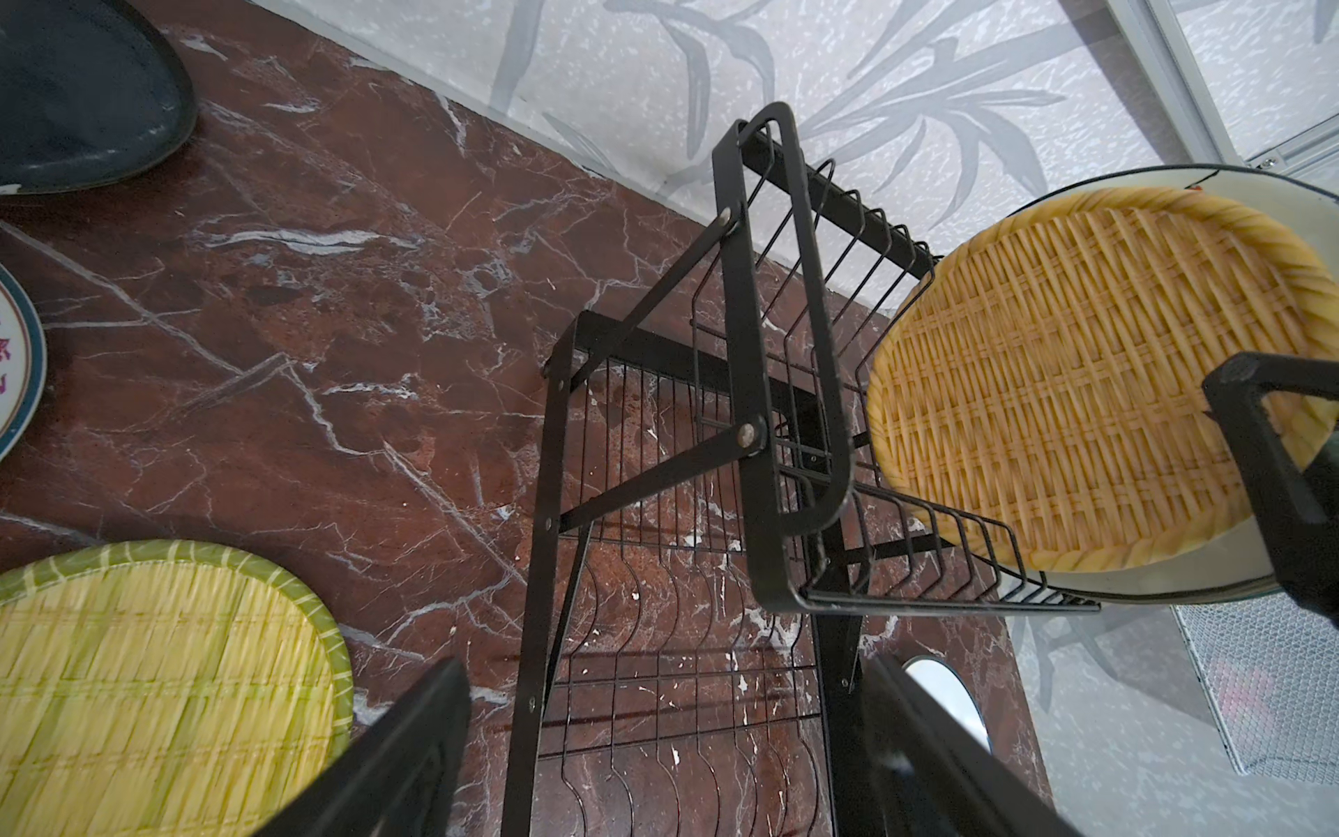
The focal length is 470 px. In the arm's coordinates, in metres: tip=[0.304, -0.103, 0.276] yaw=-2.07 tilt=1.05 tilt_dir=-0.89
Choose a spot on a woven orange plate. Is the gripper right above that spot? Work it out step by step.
Woven orange plate: at (1072, 376)
Spot straight below the gripper: (433, 672)
Error right in the image ≈ 0.226 m
Error up in the image ≈ 0.124 m
Image right, in the arm's axes = (cos(yaw), sin(yaw)) = (cos(-2.07), sin(-2.07)) = (-0.479, -0.878)
Image up, in the arm's axes = (-sin(yaw), cos(yaw)) = (0.878, -0.479)
Move = error right × image right + error up × image up = 0.226 × (-0.479, -0.878) + 0.124 × (0.878, -0.479) = (0.001, -0.258) m
Target = tip + move = (0.304, -0.103) + (0.001, -0.258) = (0.305, -0.361) m
Distance to move = √(0.001² + (-0.258)²) = 0.258 m
Lined up (within 0.02 m)? 0.258 ≥ 0.02, so no
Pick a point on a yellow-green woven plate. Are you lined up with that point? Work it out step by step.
Yellow-green woven plate: at (144, 667)
Spot straight below the gripper: (433, 672)
Error right in the image ≈ -0.131 m
Error up in the image ≈ 0.004 m
Image right, in the arm's axes = (cos(yaw), sin(yaw)) = (cos(-2.07), sin(-2.07)) = (-0.479, -0.878)
Image up, in the arm's axes = (-sin(yaw), cos(yaw)) = (0.878, -0.479)
Move = error right × image right + error up × image up = -0.131 × (-0.479, -0.878) + 0.004 × (0.878, -0.479) = (0.066, 0.113) m
Target = tip + move = (0.304, -0.103) + (0.066, 0.113) = (0.370, 0.010) m
Distance to move = √(0.066² + 0.113²) = 0.131 m
Lined up (within 0.02 m)? 0.131 ≥ 0.02, so no
